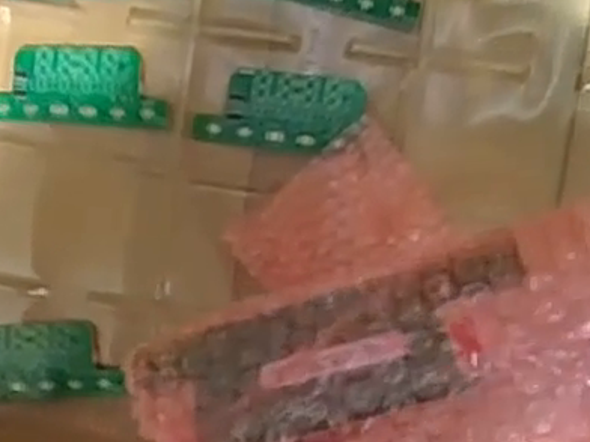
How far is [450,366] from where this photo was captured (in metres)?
0.305

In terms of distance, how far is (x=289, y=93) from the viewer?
69.9 cm

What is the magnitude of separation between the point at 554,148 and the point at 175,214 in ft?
0.867

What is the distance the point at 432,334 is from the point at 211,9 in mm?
446

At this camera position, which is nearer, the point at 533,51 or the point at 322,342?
the point at 322,342

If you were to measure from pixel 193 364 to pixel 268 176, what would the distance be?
0.374 m

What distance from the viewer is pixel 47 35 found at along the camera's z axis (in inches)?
28.36

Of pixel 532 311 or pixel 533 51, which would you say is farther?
pixel 533 51

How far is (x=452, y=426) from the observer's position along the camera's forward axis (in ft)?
1.006

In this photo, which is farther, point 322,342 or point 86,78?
point 86,78

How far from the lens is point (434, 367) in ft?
1.005

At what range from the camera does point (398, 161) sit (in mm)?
675

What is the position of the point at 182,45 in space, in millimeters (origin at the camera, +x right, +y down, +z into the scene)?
(-78, -122, 699)

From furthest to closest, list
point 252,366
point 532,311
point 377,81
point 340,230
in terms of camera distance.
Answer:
1. point 377,81
2. point 340,230
3. point 252,366
4. point 532,311

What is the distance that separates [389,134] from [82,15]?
23.4 cm

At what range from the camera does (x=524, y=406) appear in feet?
0.972

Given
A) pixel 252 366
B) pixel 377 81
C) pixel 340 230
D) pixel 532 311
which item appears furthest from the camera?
pixel 377 81

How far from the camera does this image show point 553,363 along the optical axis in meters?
0.299

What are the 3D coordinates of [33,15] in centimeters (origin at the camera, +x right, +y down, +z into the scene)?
(-18.8, -14.8, 71.8)

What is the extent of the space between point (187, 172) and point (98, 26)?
4.83 inches

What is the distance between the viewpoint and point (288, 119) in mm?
699

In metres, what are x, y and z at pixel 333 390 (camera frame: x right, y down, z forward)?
(0.012, 0.052, 0.314)

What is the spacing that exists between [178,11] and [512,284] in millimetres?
447
